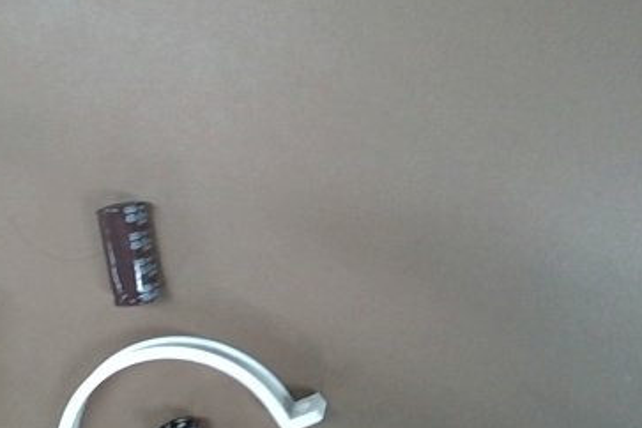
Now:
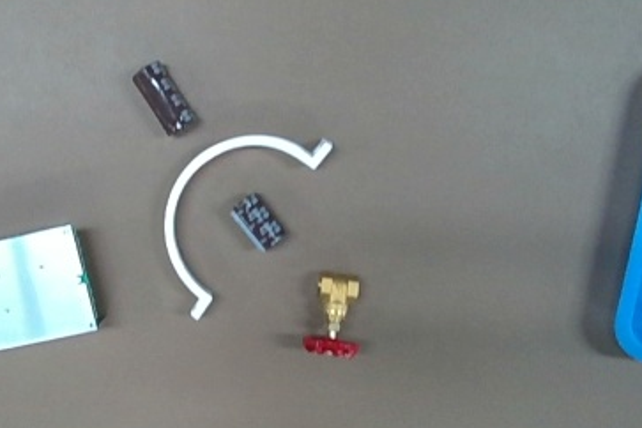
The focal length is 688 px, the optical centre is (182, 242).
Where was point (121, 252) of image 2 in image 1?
[5, 406]
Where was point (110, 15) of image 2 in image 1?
[107, 108]
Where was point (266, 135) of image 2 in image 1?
[245, 355]
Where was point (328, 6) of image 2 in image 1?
[402, 225]
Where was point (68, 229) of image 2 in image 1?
out of view
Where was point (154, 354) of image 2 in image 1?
out of view
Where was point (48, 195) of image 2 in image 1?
out of view
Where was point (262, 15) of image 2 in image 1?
[308, 198]
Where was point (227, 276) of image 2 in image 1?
out of view
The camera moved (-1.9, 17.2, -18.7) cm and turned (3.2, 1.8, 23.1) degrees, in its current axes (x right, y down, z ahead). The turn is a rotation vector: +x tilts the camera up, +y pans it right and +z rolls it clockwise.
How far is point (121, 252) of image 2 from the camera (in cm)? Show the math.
In image 1: (5, 406)
Lens distortion: small
Corrected for the turn = (5, 406) rotated by (-3.2, -1.8, -23.1) degrees = (68, 510)
Parallax in y = 510 − 252 = 258 px
Pixels from centre = 510 − 242 = 268 px
Depth = (focal length × move down − pixels from centre × move ahead) / parallax = (688 × 17.2 − 268 × (-18.7)) / 258 = (11833.6 − (-5011.6)) / 258 = 16845.2 / 258 = 65.3 cm
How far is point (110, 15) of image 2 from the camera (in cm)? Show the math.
In image 1: (107, 108)
Lens distortion: small
Corrected for the turn = (107, 108) rotated by (-3.2, -1.8, -23.1) degrees = (47, 190)
Parallax in y = 190 − 15 = 175 px
Pixels from centre = 190 − 242 = -52 px
Depth = (focal length × move down − pixels from centre × move ahead) / parallax = (688 × 17.2 − (-52) × (-18.7)) / 175 = (11833.6 − 972.4) / 175 = 10861.2 / 175 = 62.1 cm
